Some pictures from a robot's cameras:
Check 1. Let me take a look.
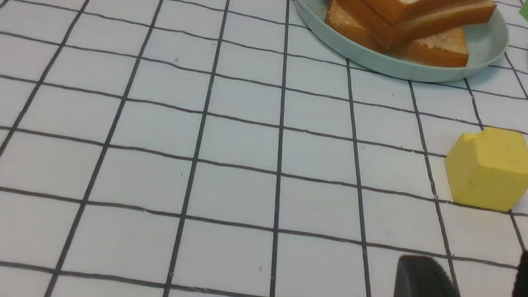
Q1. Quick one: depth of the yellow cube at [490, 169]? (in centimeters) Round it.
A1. About 28 cm

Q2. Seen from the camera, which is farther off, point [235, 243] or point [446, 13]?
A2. Point [446, 13]

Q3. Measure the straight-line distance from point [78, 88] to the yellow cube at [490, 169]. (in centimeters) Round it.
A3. About 24 cm

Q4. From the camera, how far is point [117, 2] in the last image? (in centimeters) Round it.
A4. About 37 cm

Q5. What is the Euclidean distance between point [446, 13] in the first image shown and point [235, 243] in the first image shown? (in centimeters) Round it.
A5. About 25 cm

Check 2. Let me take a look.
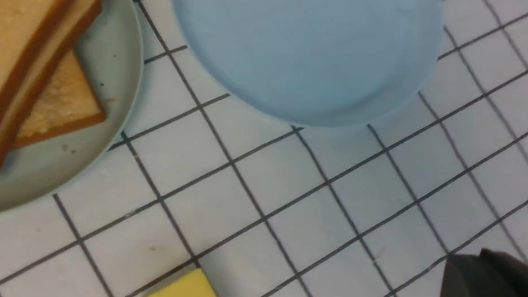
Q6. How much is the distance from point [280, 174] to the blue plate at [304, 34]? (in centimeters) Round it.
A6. About 10 cm

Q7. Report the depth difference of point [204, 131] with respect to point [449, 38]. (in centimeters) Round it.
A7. About -6 cm

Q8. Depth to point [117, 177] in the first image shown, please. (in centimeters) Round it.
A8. About 26 cm

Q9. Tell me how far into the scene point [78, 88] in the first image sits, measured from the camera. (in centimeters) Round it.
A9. About 30 cm

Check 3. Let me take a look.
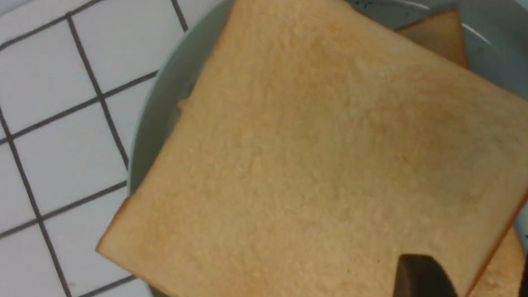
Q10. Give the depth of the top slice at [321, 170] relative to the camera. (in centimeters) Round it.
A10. About 17 cm

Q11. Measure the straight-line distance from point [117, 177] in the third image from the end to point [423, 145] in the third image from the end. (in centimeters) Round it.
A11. About 19 cm

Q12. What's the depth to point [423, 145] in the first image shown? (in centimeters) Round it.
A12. About 33 cm

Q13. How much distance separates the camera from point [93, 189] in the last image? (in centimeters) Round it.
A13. About 24 cm

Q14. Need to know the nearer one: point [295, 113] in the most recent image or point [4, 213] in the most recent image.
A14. Point [295, 113] in the most recent image

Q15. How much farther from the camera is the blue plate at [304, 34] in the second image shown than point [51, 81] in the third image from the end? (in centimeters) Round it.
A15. 5 cm

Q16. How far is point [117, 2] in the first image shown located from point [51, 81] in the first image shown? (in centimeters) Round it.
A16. About 10 cm

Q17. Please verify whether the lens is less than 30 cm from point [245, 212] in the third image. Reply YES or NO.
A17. YES

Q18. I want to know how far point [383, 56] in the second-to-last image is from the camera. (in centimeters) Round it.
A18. About 36 cm

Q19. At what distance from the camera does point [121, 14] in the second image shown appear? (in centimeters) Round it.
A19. About 31 cm

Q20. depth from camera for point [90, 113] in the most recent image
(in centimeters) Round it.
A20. About 24 cm

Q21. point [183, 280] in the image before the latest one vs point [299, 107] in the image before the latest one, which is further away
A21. Point [299, 107] in the image before the latest one

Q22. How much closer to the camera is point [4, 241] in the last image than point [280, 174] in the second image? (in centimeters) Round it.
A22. 8 cm

